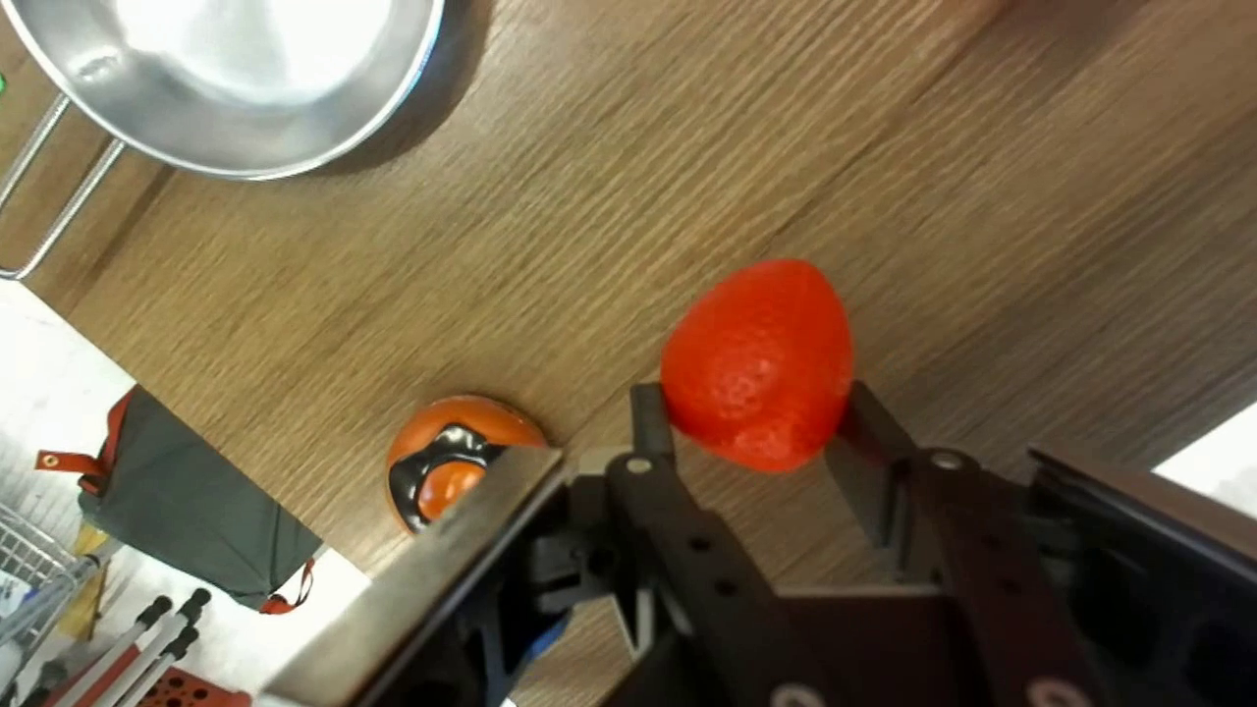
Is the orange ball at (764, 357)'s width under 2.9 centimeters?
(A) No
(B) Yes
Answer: A
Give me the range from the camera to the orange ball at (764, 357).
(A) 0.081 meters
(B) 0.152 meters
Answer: B
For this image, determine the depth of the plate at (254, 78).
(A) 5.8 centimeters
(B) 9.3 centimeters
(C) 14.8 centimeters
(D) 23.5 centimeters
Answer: D
